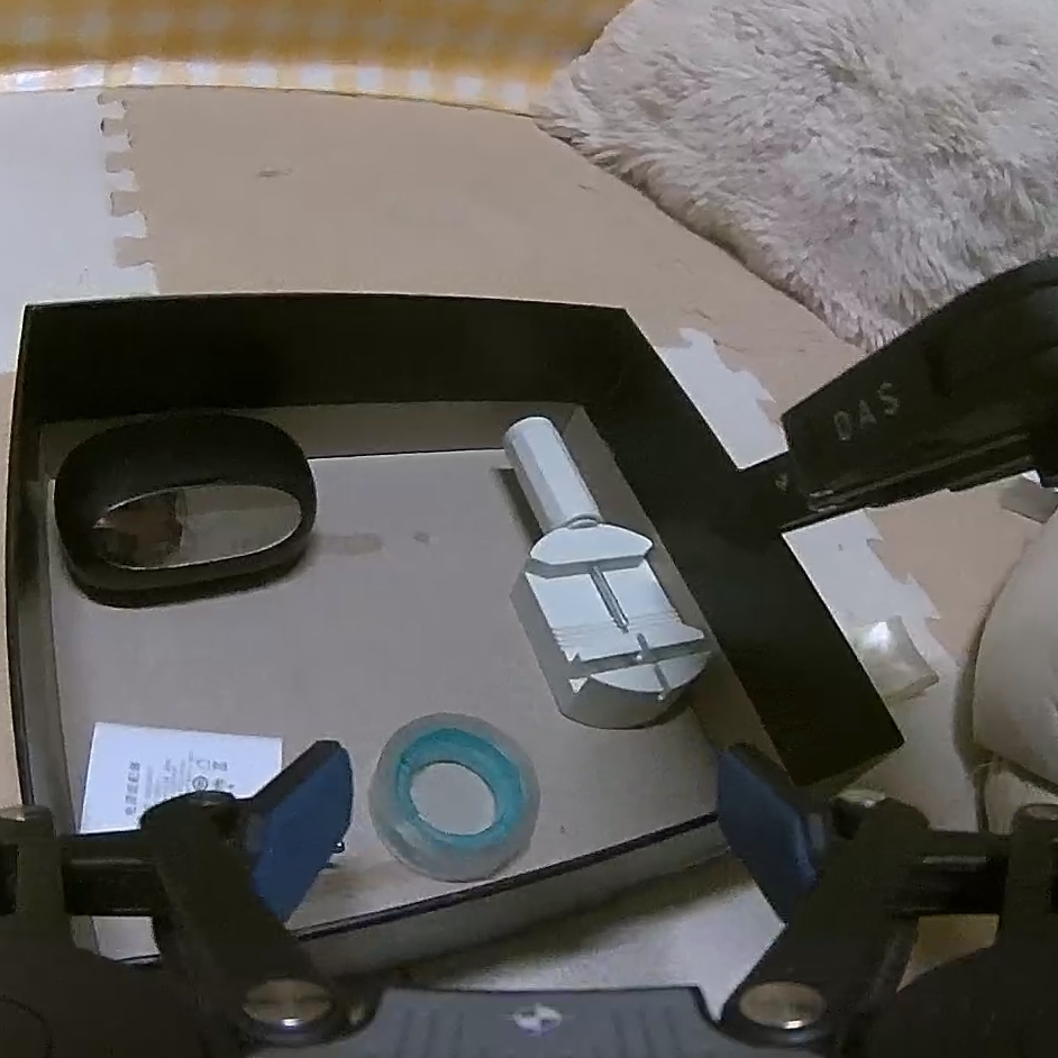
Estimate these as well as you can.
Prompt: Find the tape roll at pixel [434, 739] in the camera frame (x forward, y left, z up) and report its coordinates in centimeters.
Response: (21.7, 2.6, -4.6)

